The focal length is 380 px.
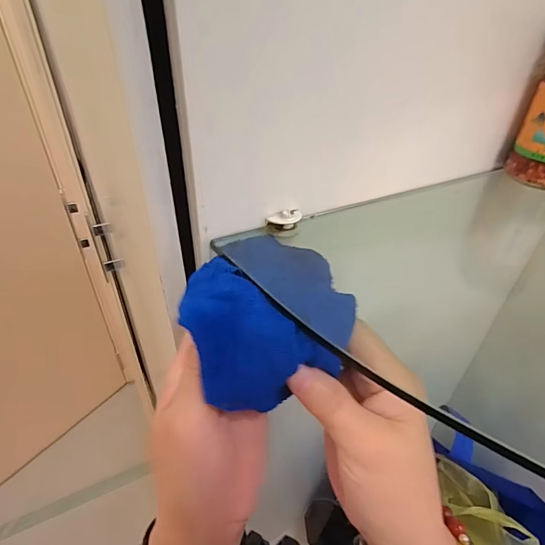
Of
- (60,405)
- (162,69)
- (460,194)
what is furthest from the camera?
(60,405)

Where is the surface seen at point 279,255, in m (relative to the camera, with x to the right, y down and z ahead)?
(0.005, -0.008, 0.231)

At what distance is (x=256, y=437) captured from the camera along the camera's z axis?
218mm

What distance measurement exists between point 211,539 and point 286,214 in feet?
0.636

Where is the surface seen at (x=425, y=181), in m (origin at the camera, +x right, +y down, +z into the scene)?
(0.148, -0.084, 0.376)

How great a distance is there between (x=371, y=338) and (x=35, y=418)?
1954 mm

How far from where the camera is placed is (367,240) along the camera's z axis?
0.412m

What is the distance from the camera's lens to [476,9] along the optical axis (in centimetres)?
45.7

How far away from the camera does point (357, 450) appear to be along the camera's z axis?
171mm

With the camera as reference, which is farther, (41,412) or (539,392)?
(41,412)

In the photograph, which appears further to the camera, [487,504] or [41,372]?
[41,372]

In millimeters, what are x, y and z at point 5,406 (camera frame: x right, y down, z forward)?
(-1133, 577, 1556)

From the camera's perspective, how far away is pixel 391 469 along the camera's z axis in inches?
6.67

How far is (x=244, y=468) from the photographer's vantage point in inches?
7.78

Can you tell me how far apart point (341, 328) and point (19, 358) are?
1.926m

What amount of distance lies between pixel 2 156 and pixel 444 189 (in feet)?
6.350

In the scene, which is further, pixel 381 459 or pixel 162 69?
pixel 162 69

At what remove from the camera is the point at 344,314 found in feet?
0.642

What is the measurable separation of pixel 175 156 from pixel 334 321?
13.1 cm

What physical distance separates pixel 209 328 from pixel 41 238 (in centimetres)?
200.1

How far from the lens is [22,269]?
5.763 ft

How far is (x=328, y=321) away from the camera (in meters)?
0.191

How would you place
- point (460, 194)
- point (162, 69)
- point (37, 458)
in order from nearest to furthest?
point (162, 69), point (460, 194), point (37, 458)
